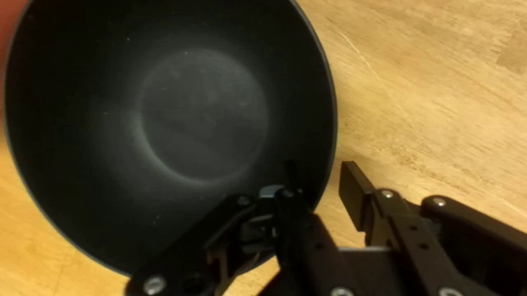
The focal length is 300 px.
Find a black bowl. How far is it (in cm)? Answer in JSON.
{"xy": [201, 115], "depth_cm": 21.0}
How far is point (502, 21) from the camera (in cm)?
18.0
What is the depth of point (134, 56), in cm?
19.6
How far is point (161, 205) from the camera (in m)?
0.207
